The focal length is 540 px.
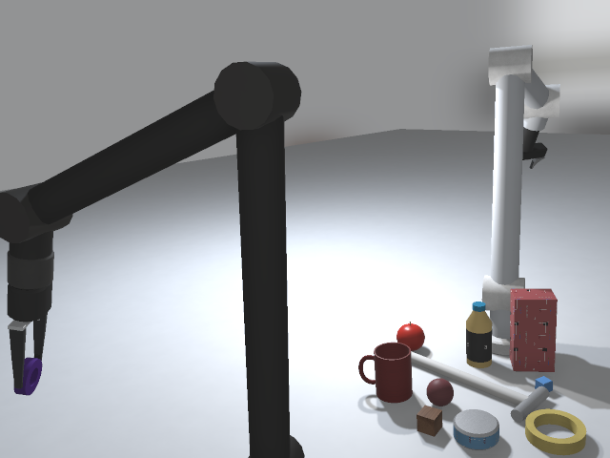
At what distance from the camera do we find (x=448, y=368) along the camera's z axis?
48.01 inches

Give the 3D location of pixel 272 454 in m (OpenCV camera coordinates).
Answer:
(-0.048, 0.333, 0.808)

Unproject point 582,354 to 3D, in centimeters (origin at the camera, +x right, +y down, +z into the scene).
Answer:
(66.6, 30.1, 126.6)

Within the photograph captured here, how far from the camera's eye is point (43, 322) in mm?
998

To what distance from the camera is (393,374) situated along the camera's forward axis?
44.74 inches

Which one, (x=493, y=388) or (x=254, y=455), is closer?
(x=254, y=455)

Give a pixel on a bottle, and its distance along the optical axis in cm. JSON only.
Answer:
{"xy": [478, 337], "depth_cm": 123.3}

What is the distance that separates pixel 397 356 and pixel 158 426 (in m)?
0.531

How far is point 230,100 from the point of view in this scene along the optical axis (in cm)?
65.8

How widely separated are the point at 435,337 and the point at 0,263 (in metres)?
1.992

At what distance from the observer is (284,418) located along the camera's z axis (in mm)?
804

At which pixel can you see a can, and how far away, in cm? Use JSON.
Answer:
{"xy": [476, 429], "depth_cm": 98.5}

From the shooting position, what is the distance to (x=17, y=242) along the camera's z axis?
33.66 inches

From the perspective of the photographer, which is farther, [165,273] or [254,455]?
[165,273]

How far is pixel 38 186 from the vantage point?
2.772ft

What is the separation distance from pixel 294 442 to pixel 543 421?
0.507 metres

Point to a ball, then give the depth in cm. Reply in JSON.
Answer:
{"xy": [439, 392], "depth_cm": 109.9}

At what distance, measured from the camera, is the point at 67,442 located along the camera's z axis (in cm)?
114.2

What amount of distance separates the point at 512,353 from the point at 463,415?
0.280 meters

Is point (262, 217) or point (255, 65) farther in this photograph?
point (262, 217)
